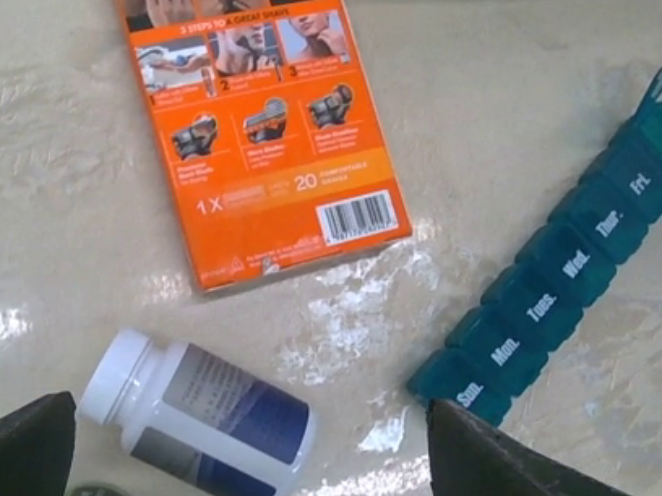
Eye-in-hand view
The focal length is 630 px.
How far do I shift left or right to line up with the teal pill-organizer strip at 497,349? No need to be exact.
Right 107 millimeters

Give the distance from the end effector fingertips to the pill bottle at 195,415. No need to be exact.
90 millimeters

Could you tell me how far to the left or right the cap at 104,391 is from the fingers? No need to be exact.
Left 58 millimeters

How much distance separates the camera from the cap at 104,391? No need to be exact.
235 millimeters

